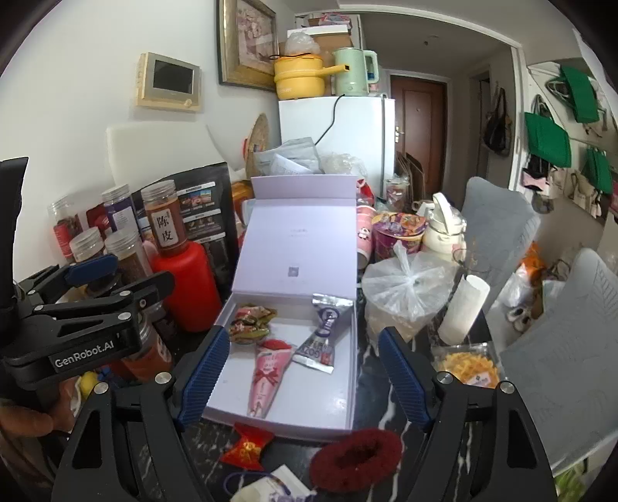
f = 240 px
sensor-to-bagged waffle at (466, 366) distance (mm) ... 250
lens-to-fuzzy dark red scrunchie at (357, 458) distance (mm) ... 197
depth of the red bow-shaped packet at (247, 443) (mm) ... 216
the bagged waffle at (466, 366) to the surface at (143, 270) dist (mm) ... 485
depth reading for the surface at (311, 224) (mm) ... 466
